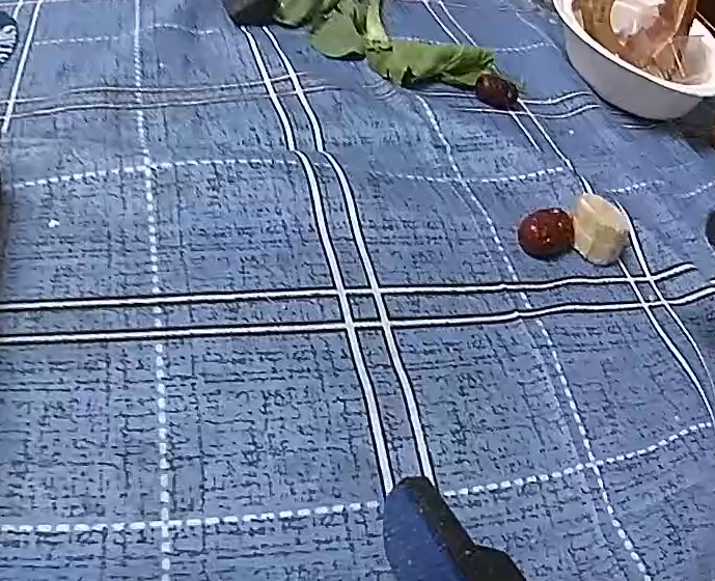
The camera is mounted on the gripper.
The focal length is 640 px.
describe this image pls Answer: A blue cloth with white lines is spread out with green leaves, two dark red dried fruits, a pale cut piece and a white bowl on it, and a blue and black gripper tip shows at the bottom.
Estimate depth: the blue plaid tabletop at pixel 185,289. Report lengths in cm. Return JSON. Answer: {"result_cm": 23.2}
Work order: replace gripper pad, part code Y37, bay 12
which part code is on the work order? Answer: The part code is Y37.
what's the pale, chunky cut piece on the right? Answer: Looks like a slice of banana or a root vegetable
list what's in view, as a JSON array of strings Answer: ["blue checked cloth", "white bowl", "green leaves", "dark red dried fruits", "pale cut piece", "blue and black gripper tip"]
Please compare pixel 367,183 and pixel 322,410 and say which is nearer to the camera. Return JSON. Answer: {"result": "pixel 322,410"}
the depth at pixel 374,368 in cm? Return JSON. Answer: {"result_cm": 23.0}
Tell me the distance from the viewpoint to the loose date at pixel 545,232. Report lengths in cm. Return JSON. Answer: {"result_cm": 28.6}
